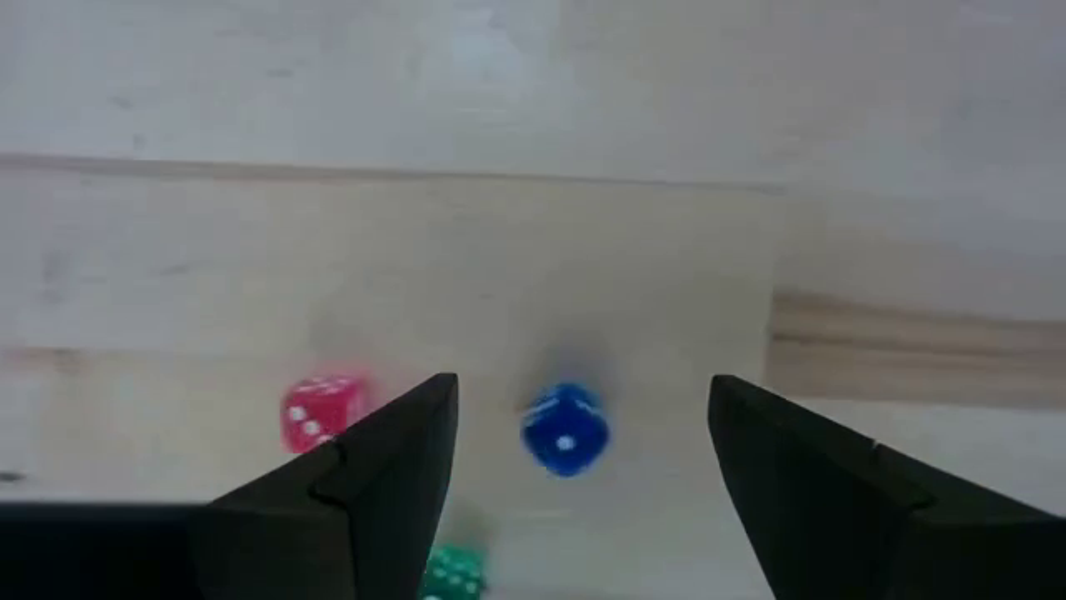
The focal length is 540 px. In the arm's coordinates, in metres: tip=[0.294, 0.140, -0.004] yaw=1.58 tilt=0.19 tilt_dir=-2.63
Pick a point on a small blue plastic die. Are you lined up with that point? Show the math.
Small blue plastic die: at (567, 429)
Going straight down, the gripper lands at: (586, 379)
Offset right in the picture: about -0.003 m
Offset up in the picture: about -0.007 m
Picture right, in the arm's axes = (cos(yaw), sin(yaw)) = (cos(1.58), sin(1.58)) = (-0.009, 1.000)
Picture up, in the arm's axes = (-sin(yaw), cos(yaw)) = (-1.000, -0.009)
Move = offset right * picture right + offset up * picture up = -0.003 * (-0.009, 1.000) + (-0.007) * (-1.000, -0.009) = (0.007, -0.003) m
Goal = tip + move = (0.294, 0.140) + (0.007, -0.003) = (0.301, 0.137) m
Length of the move = sqrt(0.007^2 + (-0.003)^2) = 0.008 m
Lined up (within 0.02 m)? 0.008 < 0.02, so yes
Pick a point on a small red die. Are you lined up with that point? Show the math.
Small red die: at (320, 410)
Going straight down, the gripper lands at: (586, 379)
Offset right in the picture: about -0.054 m
Offset up in the picture: about -0.005 m
Picture right, in the arm's axes = (cos(yaw), sin(yaw)) = (cos(1.58), sin(1.58)) = (-0.009, 1.000)
Picture up, in the arm's axes = (-sin(yaw), cos(yaw)) = (-1.000, -0.009)
Move = offset right * picture right + offset up * picture up = -0.054 * (-0.009, 1.000) + (-0.005) * (-1.000, -0.009) = (0.005, -0.054) m
Goal = tip + move = (0.294, 0.140) + (0.005, -0.054) = (0.299, 0.086) m
Length of the move = sqrt(0.005^2 + (-0.054)^2) = 0.054 m
Lined up (within 0.02 m)? 0.054 >= 0.02, so no
